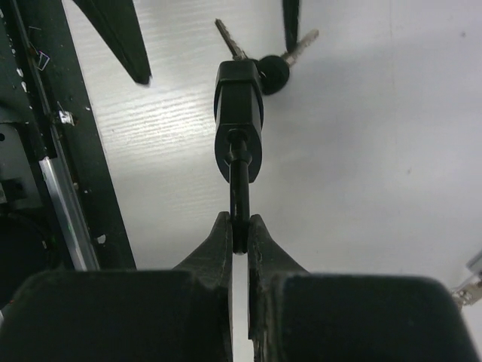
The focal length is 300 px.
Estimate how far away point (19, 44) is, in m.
0.224
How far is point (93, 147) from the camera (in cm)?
25.5
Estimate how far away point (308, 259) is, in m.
0.265
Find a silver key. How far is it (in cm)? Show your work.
Pixel: (290, 60)
Endpoints: (286, 61), (317, 29)
Size in the image = √((317 - 286)² + (61 - 29)²) = 45 px
True size ≈ 3.2 cm
Depth = focal length × true size / size in the image = 300 × 3.2 / 45 = 21.3 cm
